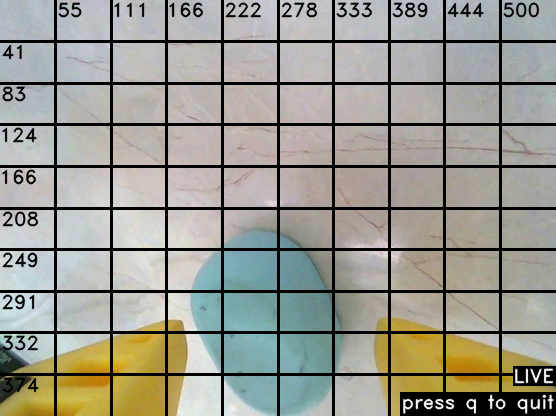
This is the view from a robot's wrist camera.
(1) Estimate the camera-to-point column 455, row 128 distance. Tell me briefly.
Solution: It's 8.1 cm away.
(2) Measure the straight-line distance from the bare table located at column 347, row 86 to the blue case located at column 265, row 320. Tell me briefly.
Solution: My estimate is 6.7 cm.
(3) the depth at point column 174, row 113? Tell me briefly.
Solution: Looks like 11.8 cm.
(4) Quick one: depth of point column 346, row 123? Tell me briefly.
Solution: It's roughly 9.2 cm from the lens.
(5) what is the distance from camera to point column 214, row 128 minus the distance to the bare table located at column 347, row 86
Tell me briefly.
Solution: by 2.4 cm
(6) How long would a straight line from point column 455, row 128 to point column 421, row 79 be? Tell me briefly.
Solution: roughly 1.4 cm
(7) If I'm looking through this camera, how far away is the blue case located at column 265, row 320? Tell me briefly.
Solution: Maybe 9.5 cm.
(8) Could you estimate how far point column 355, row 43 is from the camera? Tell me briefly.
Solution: Point column 355, row 43 sits about 8.4 cm away.
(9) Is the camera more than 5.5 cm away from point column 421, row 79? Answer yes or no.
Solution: Yes
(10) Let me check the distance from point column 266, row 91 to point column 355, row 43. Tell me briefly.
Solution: 2.8 cm or so.
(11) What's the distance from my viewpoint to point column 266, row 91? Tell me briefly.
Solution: 9.9 cm from the camera.
